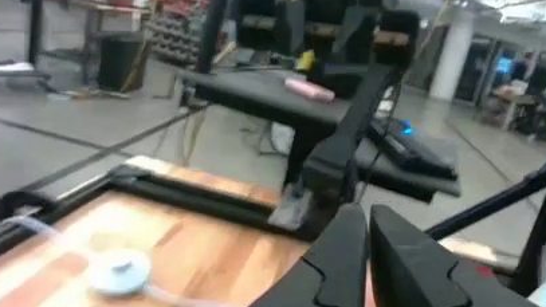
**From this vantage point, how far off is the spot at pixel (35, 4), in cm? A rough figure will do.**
414

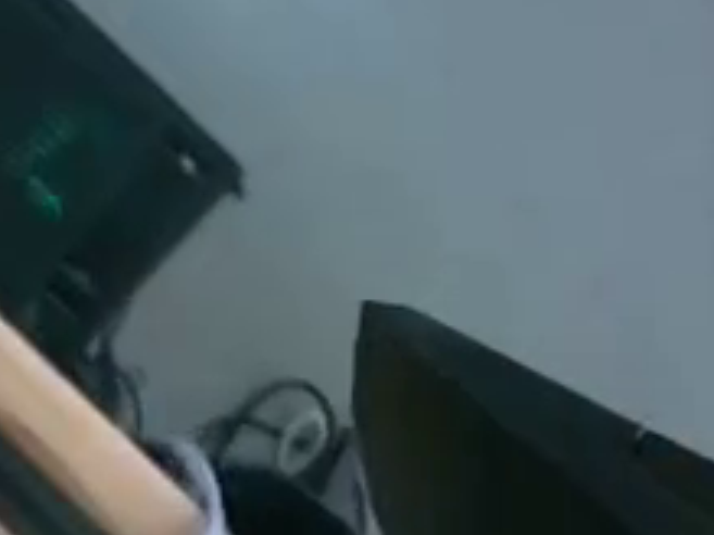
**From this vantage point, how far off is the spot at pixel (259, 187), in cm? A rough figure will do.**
128

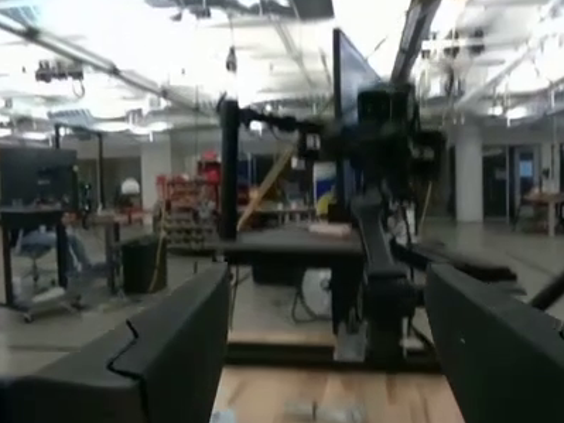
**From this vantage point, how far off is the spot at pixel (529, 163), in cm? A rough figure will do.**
488

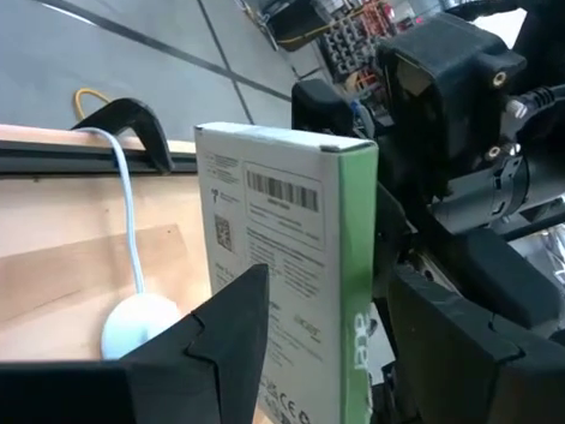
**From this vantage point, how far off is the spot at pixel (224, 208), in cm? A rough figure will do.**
14

